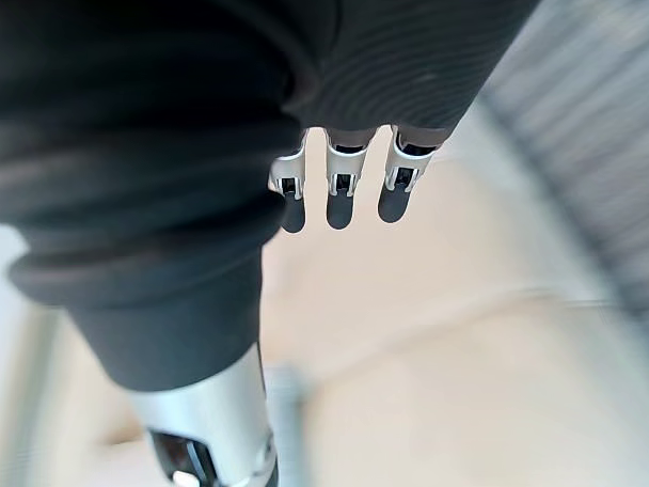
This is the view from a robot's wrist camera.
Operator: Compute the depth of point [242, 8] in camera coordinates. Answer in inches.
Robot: Point [242, 8] sits about 1.6 inches away.
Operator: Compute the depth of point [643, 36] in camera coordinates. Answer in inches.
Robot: Point [643, 36] sits about 19.7 inches away.
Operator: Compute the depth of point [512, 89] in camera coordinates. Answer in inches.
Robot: Point [512, 89] sits about 26.5 inches away.
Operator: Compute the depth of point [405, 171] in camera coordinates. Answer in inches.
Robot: Point [405, 171] sits about 5.9 inches away.
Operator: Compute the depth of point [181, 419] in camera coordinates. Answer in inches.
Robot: Point [181, 419] sits about 2.6 inches away.
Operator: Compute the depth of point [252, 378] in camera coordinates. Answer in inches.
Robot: Point [252, 378] sits about 3.1 inches away.
